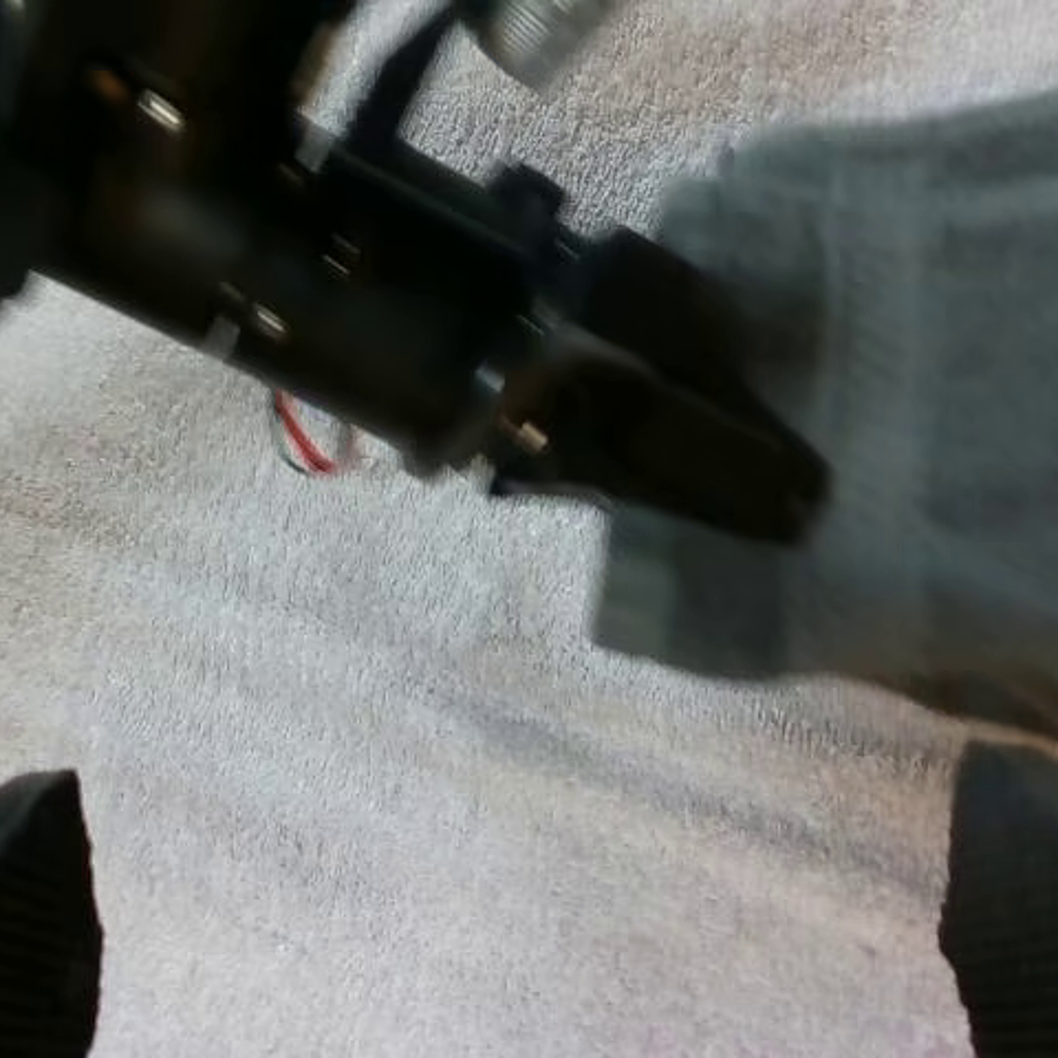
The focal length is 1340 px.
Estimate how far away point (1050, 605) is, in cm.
33.9
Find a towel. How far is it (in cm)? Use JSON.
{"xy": [946, 441], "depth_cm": 36.3}
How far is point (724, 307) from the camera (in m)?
0.40
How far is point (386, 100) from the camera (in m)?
0.29
